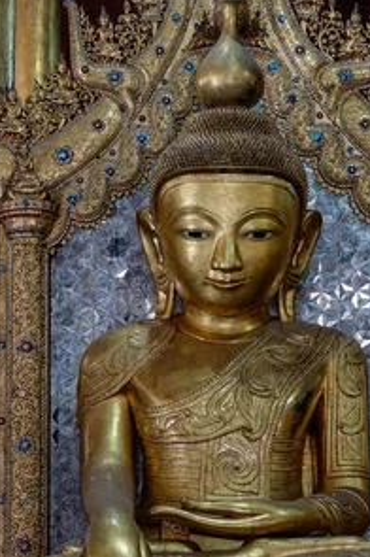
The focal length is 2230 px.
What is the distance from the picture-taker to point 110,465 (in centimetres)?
765

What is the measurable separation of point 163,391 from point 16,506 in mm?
650

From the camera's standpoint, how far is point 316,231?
8116 millimetres

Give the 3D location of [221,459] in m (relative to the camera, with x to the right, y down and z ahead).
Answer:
(0.13, 0.62, 7.69)

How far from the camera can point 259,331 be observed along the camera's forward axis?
7960 millimetres

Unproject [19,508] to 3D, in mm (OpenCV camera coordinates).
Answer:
(-573, 799, 7731)

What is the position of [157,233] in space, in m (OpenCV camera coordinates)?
(-0.10, -0.16, 8.04)

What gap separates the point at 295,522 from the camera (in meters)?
7.43

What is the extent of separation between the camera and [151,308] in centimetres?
821

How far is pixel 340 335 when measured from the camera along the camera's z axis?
791cm

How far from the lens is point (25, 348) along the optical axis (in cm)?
789

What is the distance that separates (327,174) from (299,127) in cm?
20

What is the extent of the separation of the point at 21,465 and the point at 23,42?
425 cm

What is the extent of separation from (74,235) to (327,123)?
3.34 feet

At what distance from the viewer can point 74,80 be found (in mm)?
8230

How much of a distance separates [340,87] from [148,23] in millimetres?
753

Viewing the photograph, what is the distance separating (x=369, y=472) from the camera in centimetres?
772

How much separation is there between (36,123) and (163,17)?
0.62 m
